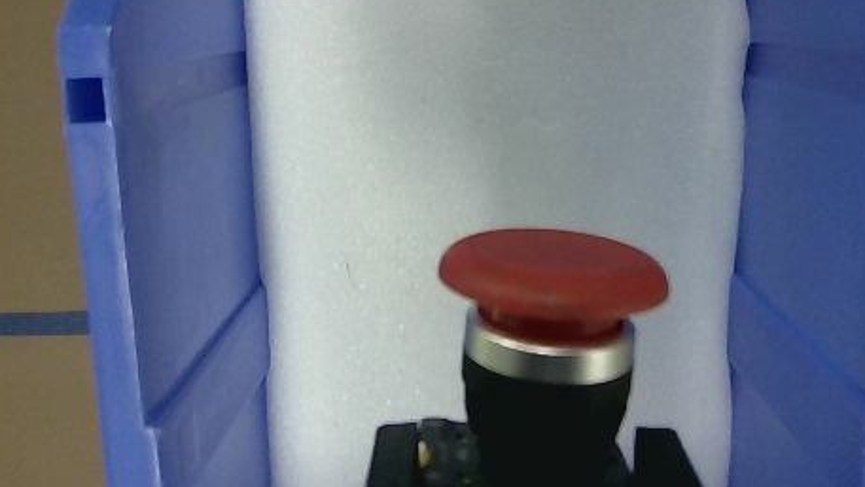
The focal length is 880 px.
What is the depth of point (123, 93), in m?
0.21
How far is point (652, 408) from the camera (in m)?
0.33
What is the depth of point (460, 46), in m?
0.30
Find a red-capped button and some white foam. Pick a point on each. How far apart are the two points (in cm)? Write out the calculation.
Red-capped button: at (544, 285), depth ≈ 13.3 cm
White foam: at (476, 61), depth ≈ 30.4 cm
Difference across the image ≈ 5.4 cm
Depth difference = 30.4 - 13.3 = 17.1 cm
Straight-line distance = √(difference across the image² + depth difference²) = √(5.4² + 17.1²) = 17.9 cm
